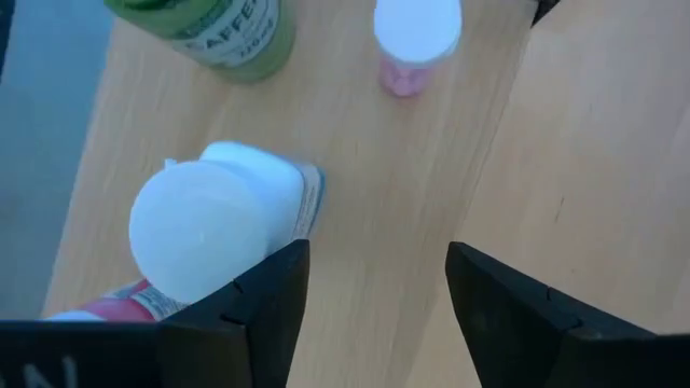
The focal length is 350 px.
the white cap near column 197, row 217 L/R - Left.
